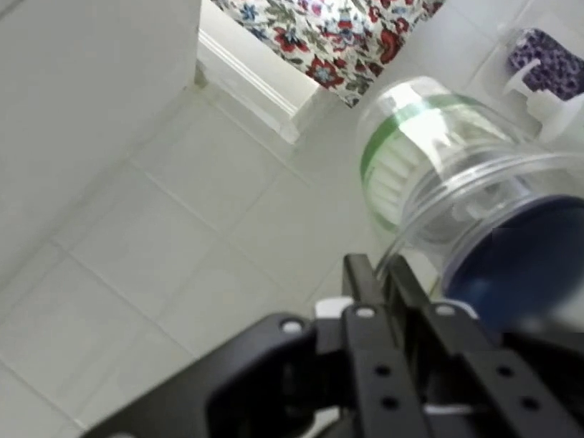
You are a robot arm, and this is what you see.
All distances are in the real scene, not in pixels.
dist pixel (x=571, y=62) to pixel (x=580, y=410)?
About 692 millimetres
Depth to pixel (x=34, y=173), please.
About 405 millimetres
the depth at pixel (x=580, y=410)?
About 110 millimetres
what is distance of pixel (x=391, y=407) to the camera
About 87 millimetres
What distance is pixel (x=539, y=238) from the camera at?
About 168 millimetres
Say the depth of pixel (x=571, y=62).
About 686 millimetres
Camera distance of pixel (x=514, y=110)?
About 704 millimetres
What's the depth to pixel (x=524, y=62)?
About 680 millimetres
